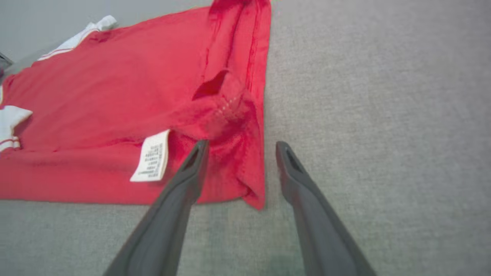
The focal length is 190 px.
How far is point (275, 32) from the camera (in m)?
0.18
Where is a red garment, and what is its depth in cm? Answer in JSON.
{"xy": [155, 76], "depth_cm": 18.9}
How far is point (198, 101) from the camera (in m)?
0.12
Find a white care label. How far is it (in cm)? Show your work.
Location: (149, 173)
Opposite edges: (145, 181), (162, 131)
Apparent size = √((162 - 145)² + (181 - 131)²) = 53 px
Physical size ≈ 3.3 cm
Depth = focal length · physical size / apparent size = 190 · 3.3 / 53 = 11.8 cm
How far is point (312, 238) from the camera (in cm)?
6.2
